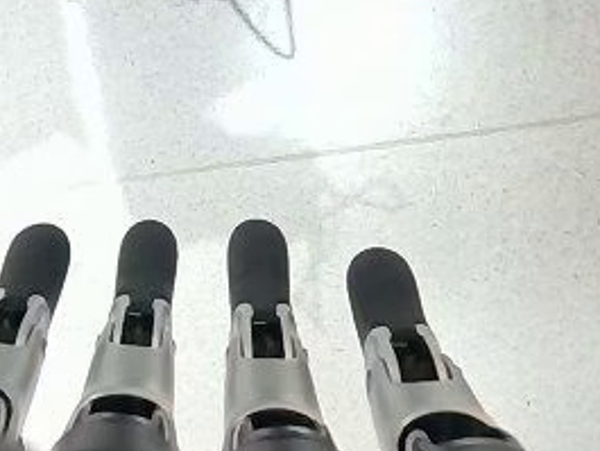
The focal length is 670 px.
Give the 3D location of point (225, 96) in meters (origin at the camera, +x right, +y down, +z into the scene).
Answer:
(-0.064, -0.110, 0.578)

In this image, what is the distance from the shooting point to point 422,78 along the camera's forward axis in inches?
22.85

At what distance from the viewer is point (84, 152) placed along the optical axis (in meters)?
0.589

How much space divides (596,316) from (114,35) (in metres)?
0.481

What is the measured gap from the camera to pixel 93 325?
646mm

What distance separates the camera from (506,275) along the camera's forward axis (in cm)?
63.7

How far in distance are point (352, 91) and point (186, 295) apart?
23.7 centimetres

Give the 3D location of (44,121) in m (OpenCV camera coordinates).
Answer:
(-0.228, -0.095, 0.577)

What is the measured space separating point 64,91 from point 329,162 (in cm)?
24.0

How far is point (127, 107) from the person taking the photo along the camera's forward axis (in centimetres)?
57.7

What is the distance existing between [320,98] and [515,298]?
24.8 centimetres

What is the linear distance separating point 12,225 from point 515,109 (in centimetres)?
44.8

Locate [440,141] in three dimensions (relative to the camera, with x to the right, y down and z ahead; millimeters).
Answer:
(111, -69, 598)

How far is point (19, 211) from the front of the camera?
1.978ft

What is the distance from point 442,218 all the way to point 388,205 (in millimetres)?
47

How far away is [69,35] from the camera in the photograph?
0.554 meters

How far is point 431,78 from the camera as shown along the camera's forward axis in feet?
1.905

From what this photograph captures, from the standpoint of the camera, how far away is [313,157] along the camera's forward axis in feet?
1.963
